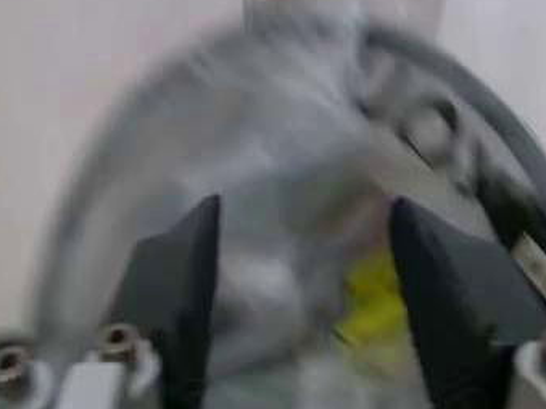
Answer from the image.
- the spot at pixel (x=480, y=121) depth from viewpoint: 23.3 centimetres
- depth of the spot at pixel (x=479, y=194): 22.8 centimetres
- dist the spot at pixel (x=20, y=65) to the spot at pixel (x=33, y=111): 3.1 centimetres
- closer one (the spot at pixel (x=20, y=65), the spot at pixel (x=24, y=287)): the spot at pixel (x=20, y=65)
